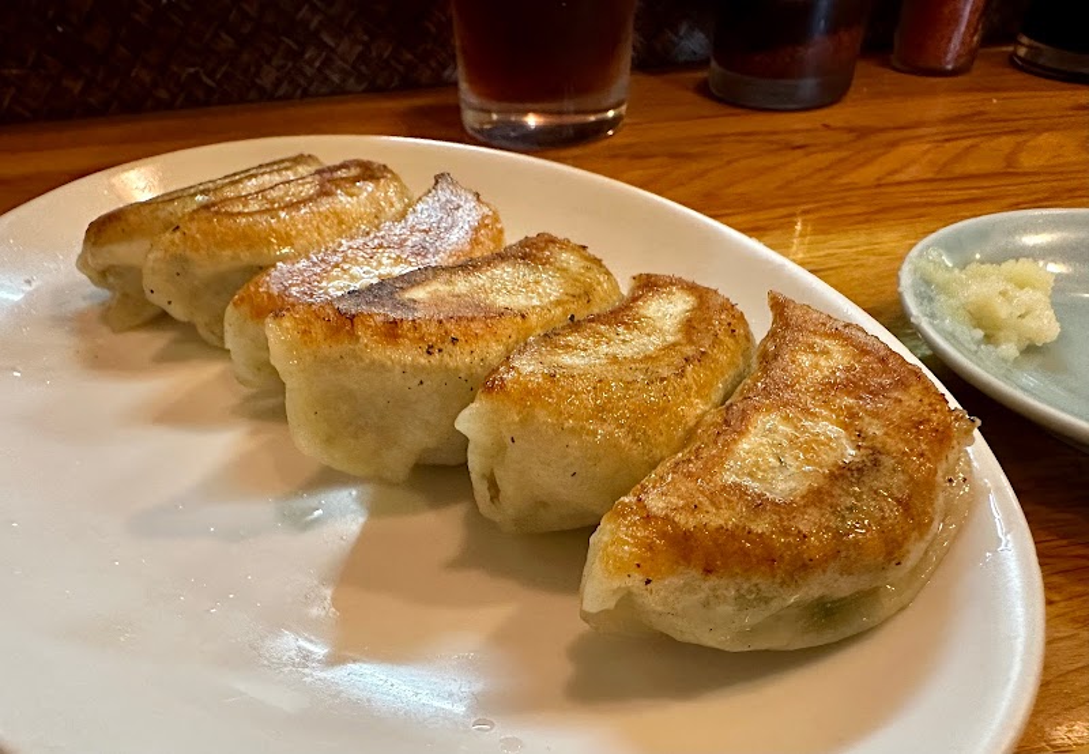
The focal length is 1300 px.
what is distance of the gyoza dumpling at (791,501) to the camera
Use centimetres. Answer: 25.3cm
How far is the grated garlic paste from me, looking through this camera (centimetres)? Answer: 33.2cm
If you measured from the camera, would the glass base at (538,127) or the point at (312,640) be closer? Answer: the point at (312,640)
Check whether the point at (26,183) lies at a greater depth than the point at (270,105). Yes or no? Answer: no
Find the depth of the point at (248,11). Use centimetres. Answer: 48.5cm
